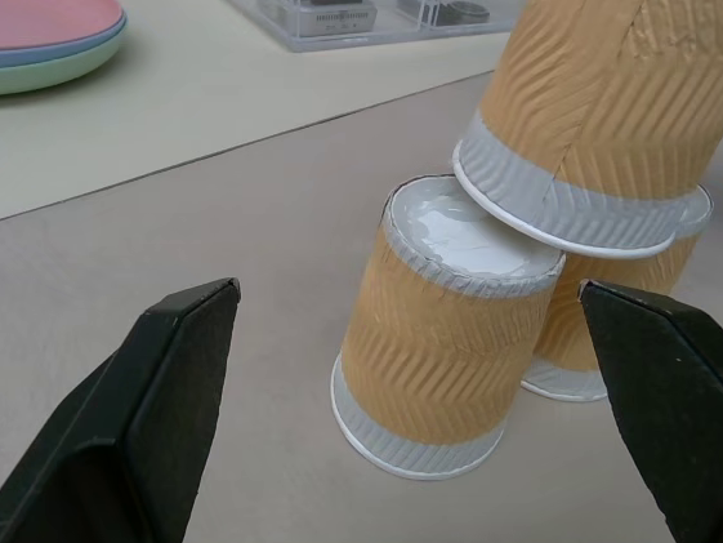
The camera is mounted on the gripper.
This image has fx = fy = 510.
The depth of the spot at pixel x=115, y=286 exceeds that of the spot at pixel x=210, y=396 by fourteen centimetres.
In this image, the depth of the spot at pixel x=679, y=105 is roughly eleven centimetres.
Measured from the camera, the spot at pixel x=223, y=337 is nine centimetres away.
